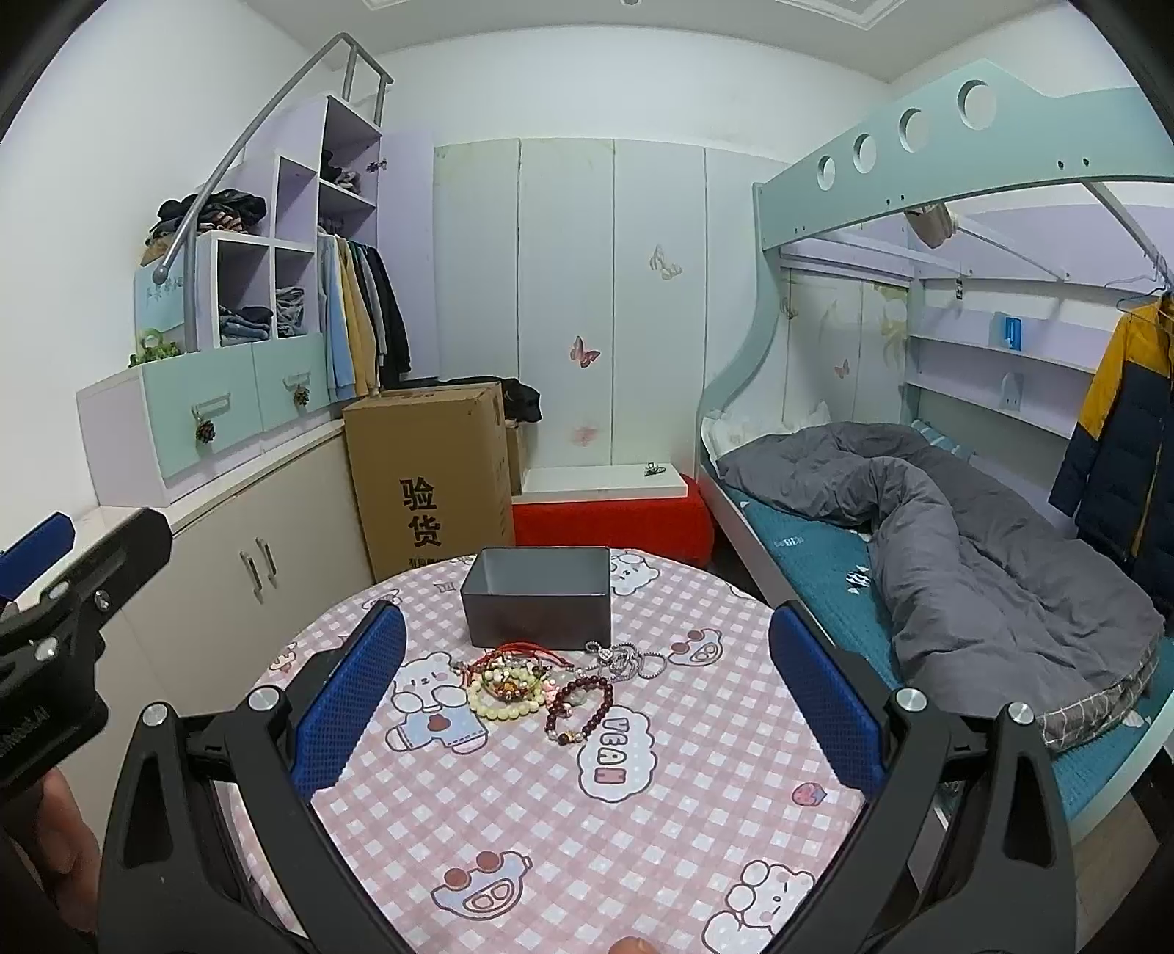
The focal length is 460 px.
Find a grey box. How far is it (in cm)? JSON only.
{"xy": [548, 597], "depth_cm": 40.6}
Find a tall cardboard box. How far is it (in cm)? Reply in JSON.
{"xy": [430, 461], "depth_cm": 123.7}
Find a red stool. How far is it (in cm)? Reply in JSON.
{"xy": [674, 528], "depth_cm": 171.2}
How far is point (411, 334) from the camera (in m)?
1.698
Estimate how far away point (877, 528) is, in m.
1.113
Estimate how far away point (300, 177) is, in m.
1.022
